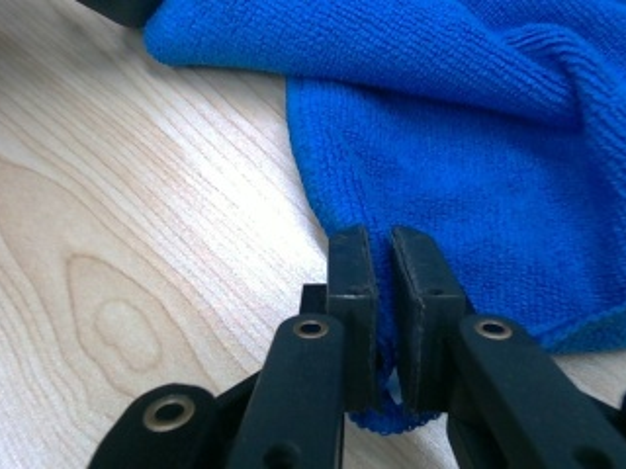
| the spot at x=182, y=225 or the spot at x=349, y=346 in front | the spot at x=349, y=346 |
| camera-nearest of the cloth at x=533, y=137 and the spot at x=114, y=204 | the cloth at x=533, y=137 |
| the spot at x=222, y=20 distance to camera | 5.7 inches |
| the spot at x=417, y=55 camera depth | 4.6 inches |
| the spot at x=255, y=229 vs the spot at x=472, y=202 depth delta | 0.8 inches |
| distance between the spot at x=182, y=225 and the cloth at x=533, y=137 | 4.3 inches |
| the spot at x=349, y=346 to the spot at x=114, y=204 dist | 3.9 inches |
